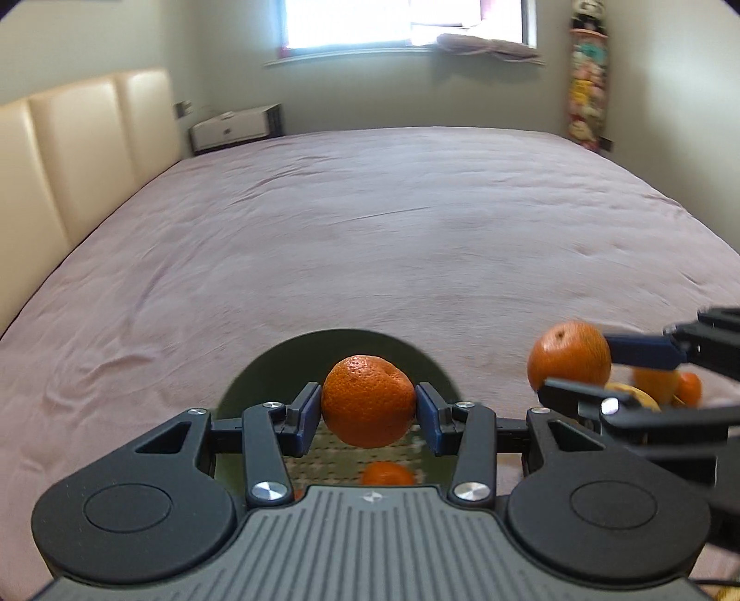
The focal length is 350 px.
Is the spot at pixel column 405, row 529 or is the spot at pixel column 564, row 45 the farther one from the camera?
The spot at pixel column 564, row 45 is further away.
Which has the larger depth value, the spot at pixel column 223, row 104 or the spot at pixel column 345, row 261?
The spot at pixel column 223, row 104, it's more distant.
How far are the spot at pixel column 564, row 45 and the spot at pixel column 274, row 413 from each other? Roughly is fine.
It's about 281 centimeters.
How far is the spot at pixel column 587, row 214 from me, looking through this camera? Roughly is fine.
Approximately 66 centimeters.
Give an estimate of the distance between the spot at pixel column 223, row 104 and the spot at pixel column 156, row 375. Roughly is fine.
My estimate is 218 centimeters.
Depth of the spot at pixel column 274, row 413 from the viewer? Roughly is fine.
Around 11 centimeters.
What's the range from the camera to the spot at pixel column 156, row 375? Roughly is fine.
Approximately 38 centimeters.
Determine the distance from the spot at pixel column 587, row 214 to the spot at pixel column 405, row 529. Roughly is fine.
~82 centimeters
